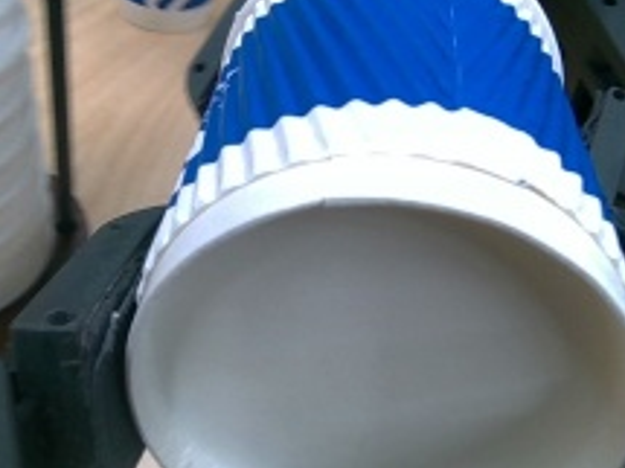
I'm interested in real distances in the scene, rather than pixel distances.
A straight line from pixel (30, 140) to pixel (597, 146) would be 16.3 cm long.
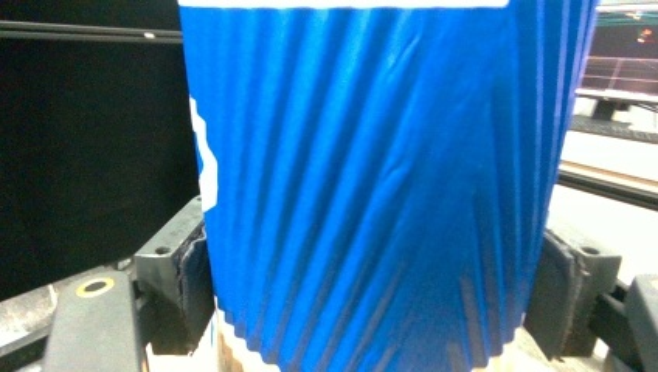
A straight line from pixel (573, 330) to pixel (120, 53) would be 133.5 cm long.
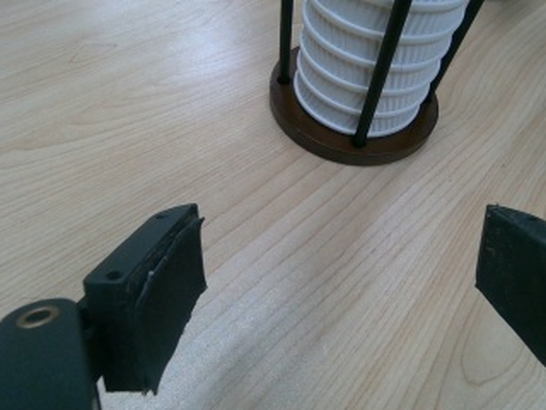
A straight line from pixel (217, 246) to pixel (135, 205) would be 4.7 cm long.
